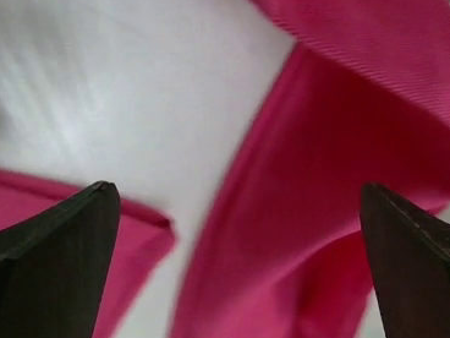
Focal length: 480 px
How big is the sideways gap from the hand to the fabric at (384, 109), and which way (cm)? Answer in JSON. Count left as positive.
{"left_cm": -7.7}
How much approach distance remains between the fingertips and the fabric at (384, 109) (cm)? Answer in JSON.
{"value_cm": 9.8}
